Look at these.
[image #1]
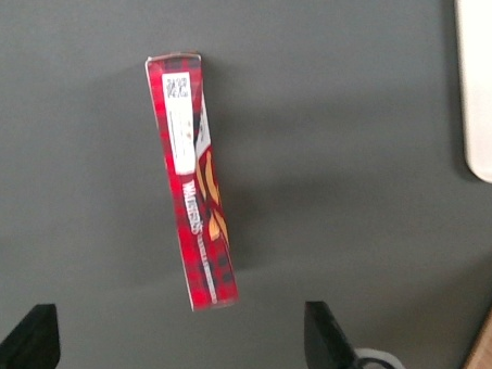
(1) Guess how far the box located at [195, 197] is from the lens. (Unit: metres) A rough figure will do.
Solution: 0.33
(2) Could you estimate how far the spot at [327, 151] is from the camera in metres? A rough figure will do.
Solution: 0.44
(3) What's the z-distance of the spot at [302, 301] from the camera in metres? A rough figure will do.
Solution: 0.50
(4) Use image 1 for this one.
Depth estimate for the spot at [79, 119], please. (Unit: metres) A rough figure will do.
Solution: 0.39
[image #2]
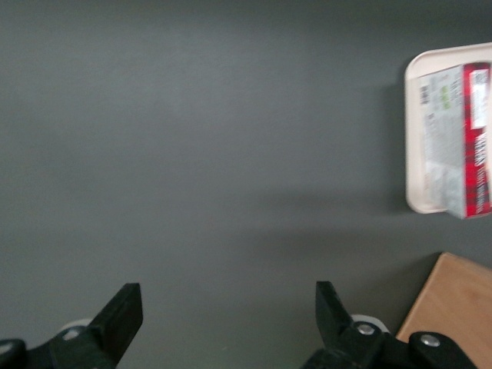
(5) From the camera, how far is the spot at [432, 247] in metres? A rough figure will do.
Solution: 0.54
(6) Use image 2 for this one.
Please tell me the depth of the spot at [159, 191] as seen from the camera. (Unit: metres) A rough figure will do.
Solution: 0.53
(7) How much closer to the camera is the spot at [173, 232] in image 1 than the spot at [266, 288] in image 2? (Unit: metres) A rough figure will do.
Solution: 0.12
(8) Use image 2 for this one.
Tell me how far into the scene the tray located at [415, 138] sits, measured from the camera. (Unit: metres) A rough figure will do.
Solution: 0.50
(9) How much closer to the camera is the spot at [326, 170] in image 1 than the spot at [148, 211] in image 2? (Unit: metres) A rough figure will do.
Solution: 0.10
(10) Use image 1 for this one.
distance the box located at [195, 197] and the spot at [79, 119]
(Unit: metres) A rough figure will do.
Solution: 0.16
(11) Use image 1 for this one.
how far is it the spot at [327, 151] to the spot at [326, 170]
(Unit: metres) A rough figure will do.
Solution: 0.02
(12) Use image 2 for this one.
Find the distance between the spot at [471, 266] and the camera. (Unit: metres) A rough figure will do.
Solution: 0.50
